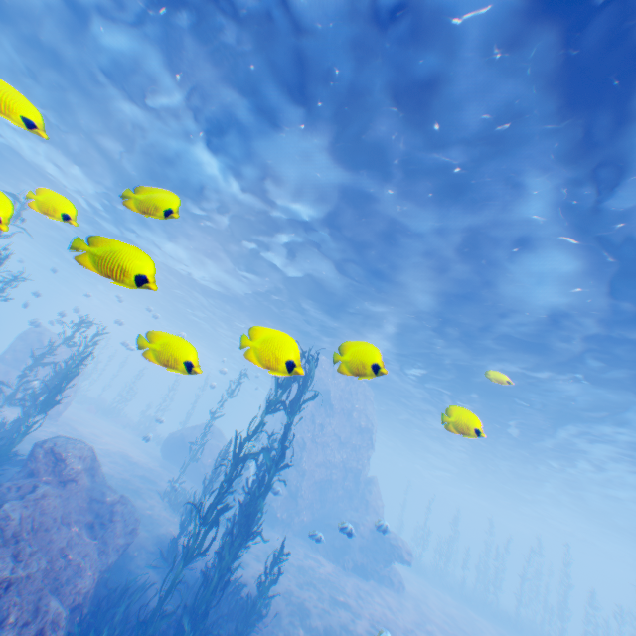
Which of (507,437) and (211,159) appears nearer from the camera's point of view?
(211,159)

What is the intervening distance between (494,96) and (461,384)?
17.1 m

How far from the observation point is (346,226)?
1267 cm

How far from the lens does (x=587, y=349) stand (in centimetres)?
1273

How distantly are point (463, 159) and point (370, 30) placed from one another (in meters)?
3.78

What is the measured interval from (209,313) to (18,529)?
26.0m

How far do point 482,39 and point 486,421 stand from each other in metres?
24.5

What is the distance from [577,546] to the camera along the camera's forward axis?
188ft

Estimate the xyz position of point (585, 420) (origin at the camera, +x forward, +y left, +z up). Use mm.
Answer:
(17656, -14870, -5711)

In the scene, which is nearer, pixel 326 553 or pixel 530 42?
pixel 530 42

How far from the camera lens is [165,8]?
28.0 ft

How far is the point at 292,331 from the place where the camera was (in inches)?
1015

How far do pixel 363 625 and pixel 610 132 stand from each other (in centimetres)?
1778

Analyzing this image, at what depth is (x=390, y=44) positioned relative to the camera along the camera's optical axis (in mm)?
7109

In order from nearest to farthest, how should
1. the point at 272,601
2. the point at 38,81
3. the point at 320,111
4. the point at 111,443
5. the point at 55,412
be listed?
the point at 320,111 < the point at 272,601 < the point at 38,81 < the point at 55,412 < the point at 111,443

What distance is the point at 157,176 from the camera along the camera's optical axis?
15.4 metres

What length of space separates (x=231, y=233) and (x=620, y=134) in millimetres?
15018

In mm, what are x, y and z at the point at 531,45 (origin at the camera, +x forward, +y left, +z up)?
(6172, -4137, 5294)

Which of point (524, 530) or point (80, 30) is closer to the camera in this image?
point (80, 30)

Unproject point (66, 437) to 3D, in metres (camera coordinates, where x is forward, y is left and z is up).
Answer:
(10.38, 8.23, -3.91)

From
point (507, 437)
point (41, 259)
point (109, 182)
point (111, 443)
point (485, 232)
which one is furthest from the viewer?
point (41, 259)

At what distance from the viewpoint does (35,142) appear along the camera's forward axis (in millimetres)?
17688

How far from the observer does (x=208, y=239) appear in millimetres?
18672
